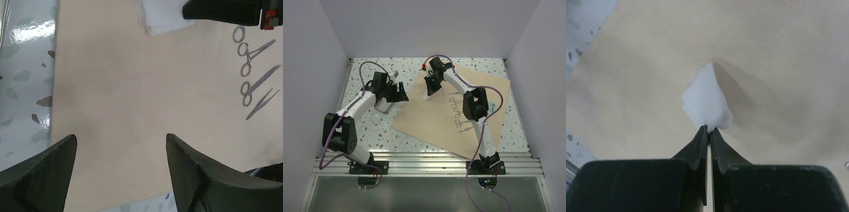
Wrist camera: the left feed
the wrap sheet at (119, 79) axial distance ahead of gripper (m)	0.110
